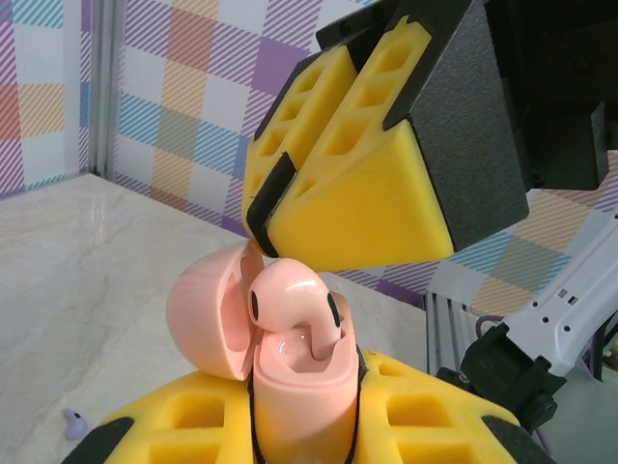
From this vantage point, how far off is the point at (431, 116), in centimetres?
Close to 7 centimetres.
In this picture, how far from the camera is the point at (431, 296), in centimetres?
72 centimetres, roughly.
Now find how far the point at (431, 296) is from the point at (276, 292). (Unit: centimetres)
Around 71 centimetres, point to point.
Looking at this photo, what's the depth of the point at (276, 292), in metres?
Looks like 0.07 metres.
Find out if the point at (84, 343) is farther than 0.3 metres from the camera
yes
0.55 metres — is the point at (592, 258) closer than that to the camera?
yes
